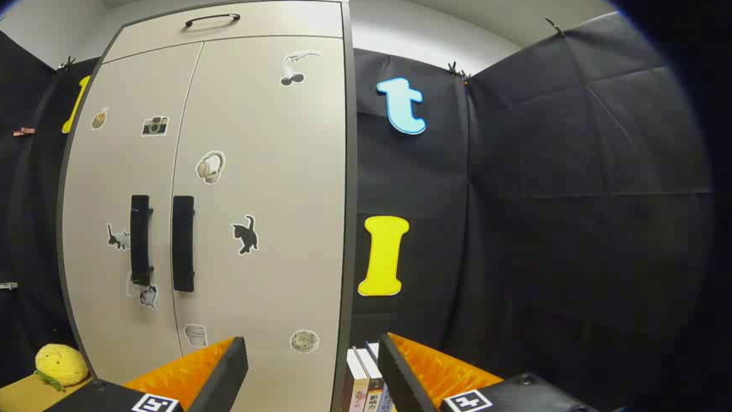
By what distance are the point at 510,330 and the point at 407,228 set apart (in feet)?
1.801

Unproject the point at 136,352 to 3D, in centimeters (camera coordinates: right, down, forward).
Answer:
(-40.1, 30.9, 28.9)

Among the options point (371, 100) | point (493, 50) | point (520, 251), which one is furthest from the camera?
point (493, 50)

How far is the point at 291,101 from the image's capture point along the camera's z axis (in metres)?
0.372

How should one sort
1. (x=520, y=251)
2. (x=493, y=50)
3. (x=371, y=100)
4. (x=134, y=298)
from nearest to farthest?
1. (x=134, y=298)
2. (x=520, y=251)
3. (x=371, y=100)
4. (x=493, y=50)

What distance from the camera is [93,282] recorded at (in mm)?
279

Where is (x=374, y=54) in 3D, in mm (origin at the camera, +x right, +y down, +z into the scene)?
(70, -717, 979)

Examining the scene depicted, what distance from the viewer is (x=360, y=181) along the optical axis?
36.12 inches

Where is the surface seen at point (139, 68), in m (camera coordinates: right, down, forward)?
(-0.410, -0.319, 0.317)

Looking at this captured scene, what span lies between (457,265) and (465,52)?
3.953 ft

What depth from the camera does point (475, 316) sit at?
85.3 cm

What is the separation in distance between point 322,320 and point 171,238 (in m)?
0.265

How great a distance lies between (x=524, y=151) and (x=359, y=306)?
0.823 metres

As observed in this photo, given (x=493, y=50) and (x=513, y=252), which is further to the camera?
(x=493, y=50)

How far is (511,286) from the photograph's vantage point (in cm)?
75.7

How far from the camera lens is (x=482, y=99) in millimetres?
936

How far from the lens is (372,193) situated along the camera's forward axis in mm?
930

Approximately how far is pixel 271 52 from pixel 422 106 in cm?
76.8

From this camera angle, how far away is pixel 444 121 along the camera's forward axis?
1039mm

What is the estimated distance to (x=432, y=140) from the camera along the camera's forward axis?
1.012 metres

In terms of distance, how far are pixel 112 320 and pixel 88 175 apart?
0.312 meters

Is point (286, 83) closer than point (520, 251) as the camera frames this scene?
Yes

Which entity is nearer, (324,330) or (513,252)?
(324,330)
